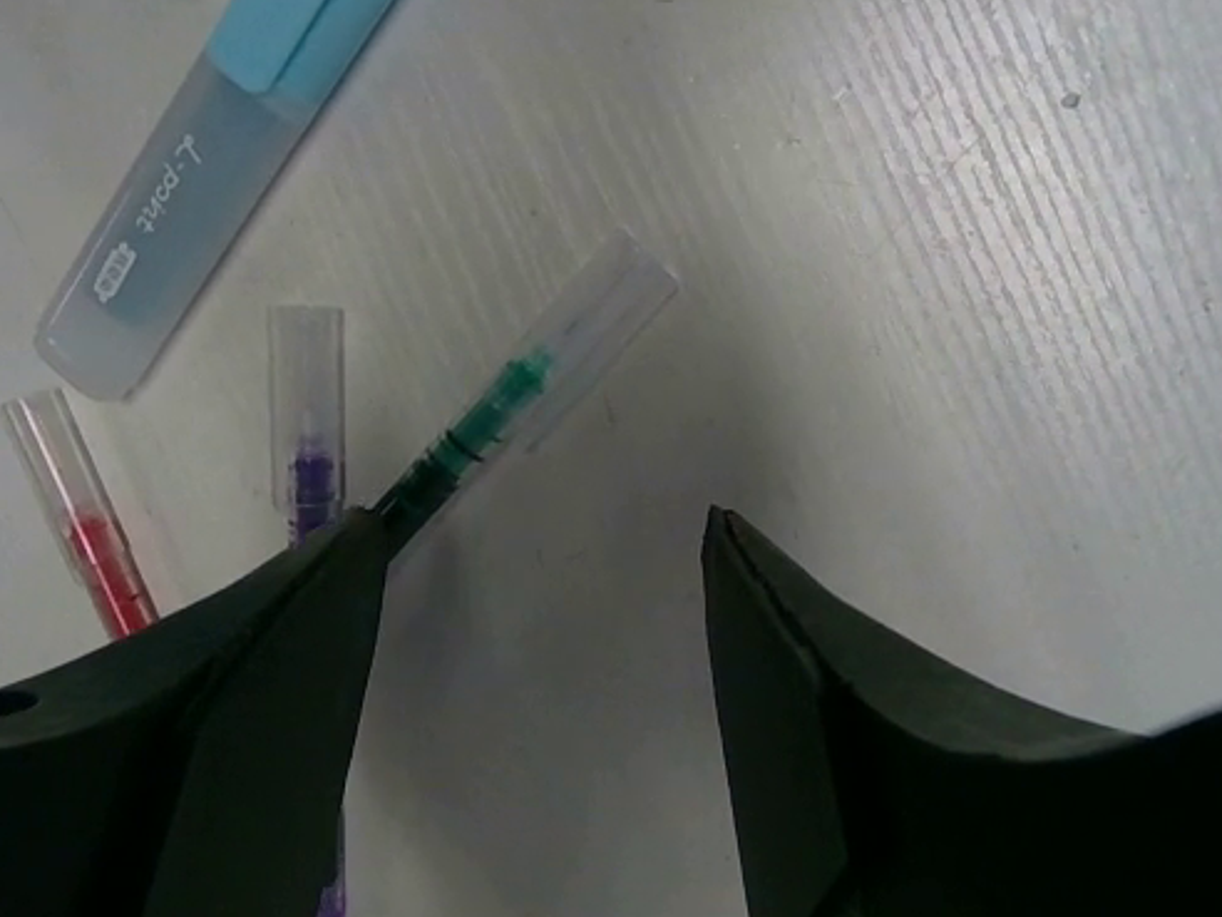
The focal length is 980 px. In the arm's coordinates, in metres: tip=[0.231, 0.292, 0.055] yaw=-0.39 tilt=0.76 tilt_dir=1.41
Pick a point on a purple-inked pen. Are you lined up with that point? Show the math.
Purple-inked pen: at (314, 470)
Going straight down, the gripper lands at: (598, 477)
Error right in the image ≈ -0.058 m
Error up in the image ≈ -0.001 m
Image right, in the arm's axes = (cos(yaw), sin(yaw)) = (cos(-0.39), sin(-0.39)) = (0.925, -0.380)
Image up, in the arm's axes = (-sin(yaw), cos(yaw)) = (0.380, 0.925)
Move = error right × image right + error up × image up = -0.058 × (0.925, -0.380) + (-0.001) × (0.380, 0.925) = (-0.054, 0.021) m
Goal = tip + move = (0.231, 0.292) + (-0.054, 0.021) = (0.177, 0.313) m
Length of the move = √((-0.054)² + 0.021²) = 0.058 m
Lined up (within 0.02 m)? 0.058 ≥ 0.02, so no
